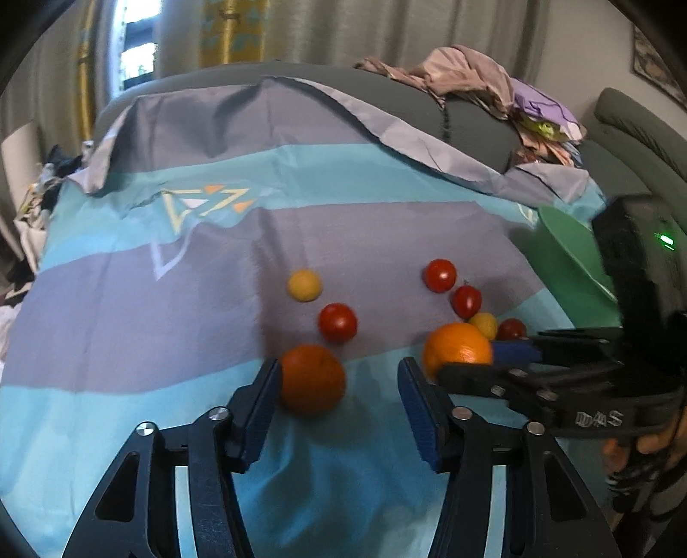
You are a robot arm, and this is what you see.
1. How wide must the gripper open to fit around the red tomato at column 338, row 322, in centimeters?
About 3cm.
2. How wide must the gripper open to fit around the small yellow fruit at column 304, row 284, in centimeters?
About 3cm.
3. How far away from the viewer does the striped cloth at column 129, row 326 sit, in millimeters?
About 161mm.
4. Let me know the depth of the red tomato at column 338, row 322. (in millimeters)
About 179mm.
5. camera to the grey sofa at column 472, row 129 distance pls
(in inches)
About 19in.
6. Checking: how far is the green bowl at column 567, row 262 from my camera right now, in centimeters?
About 20cm.
